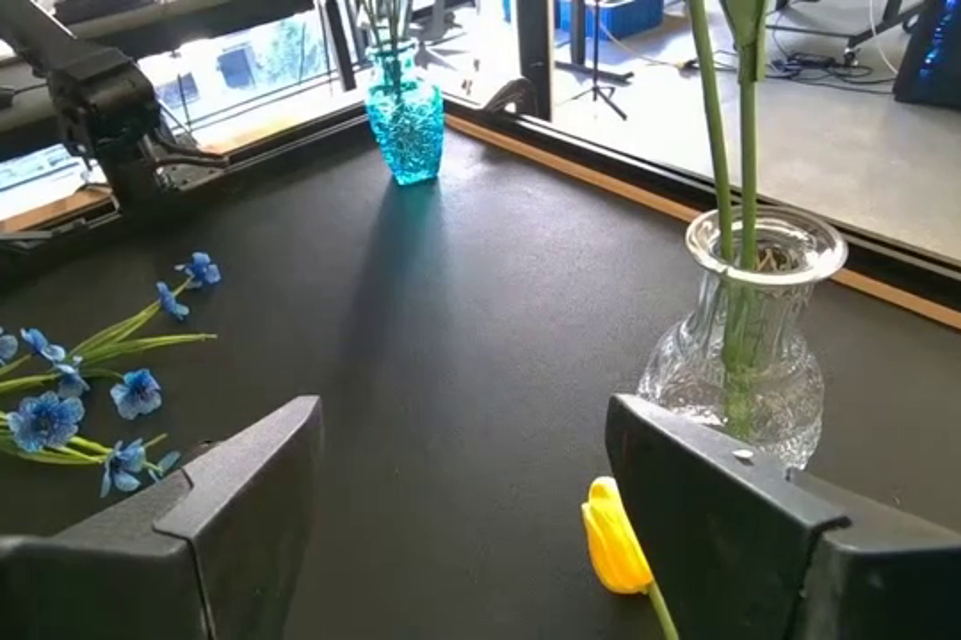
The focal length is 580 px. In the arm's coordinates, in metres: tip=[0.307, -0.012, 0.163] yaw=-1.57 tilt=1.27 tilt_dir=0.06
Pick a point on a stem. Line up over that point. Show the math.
Stem: pixel (705, 77)
Going straight down, the gripper lands: below the image
Error right in the image ≈ 0.094 m
Error up in the image ≈ 0.139 m
Image right, in the arm's axes = (cos(yaw), sin(yaw)) = (cos(-1.57), sin(-1.57)) = (0.001, -1.000)
Image up, in the arm's axes = (-sin(yaw), cos(yaw)) = (1.000, 0.001)
Move = error right × image right + error up × image up = 0.094 × (0.001, -1.000) + 0.139 × (1.000, 0.001) = (0.139, -0.094) m
New position = tip + move = (0.307, -0.012) + (0.139, -0.094) = (0.446, -0.106) m
Distance to move = √(0.139² + (-0.094)²) = 0.168 m
Lined up to begin with (within 0.02 m)? 0.168 ≥ 0.02, so no
